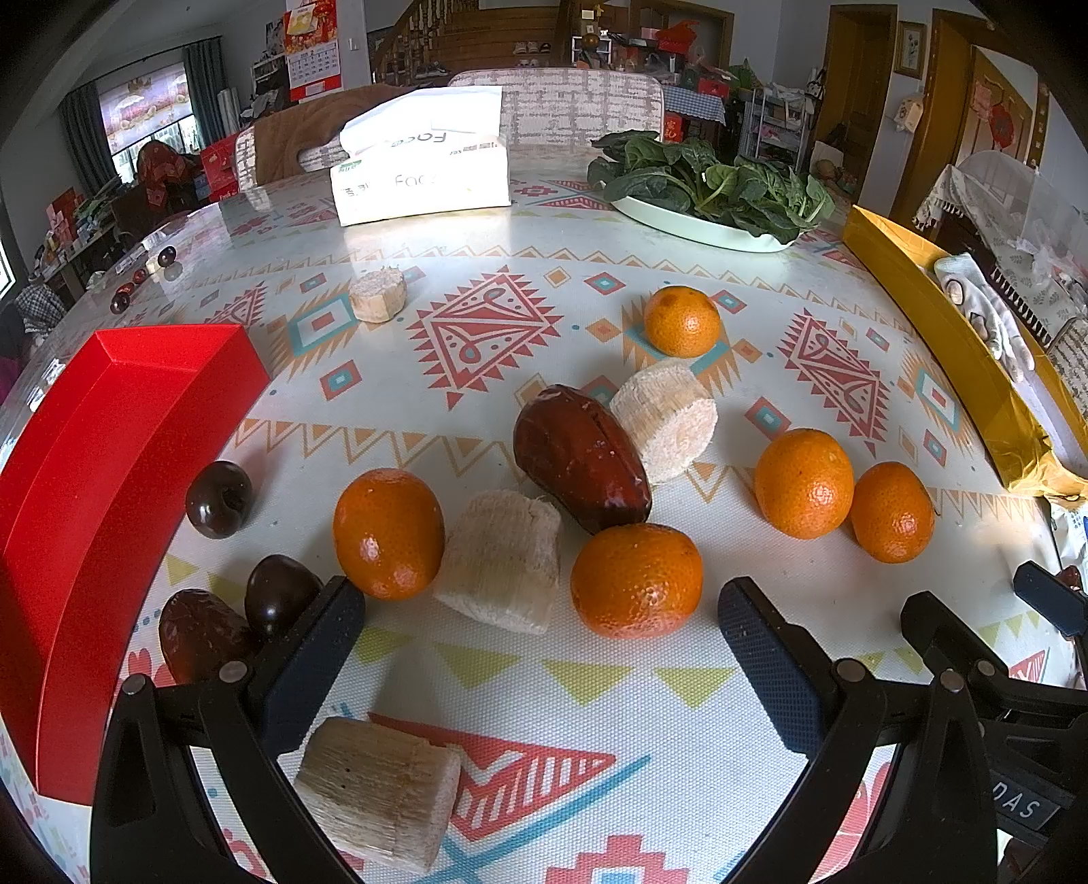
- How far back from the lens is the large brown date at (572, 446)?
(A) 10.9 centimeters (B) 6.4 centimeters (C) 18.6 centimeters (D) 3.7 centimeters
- A
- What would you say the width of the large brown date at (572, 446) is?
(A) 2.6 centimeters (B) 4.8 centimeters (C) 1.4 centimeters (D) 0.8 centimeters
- A
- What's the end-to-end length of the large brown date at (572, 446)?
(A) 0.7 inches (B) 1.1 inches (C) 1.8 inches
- C
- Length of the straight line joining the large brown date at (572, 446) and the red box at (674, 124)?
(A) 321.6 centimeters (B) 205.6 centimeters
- B
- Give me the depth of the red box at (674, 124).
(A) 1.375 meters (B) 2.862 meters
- A
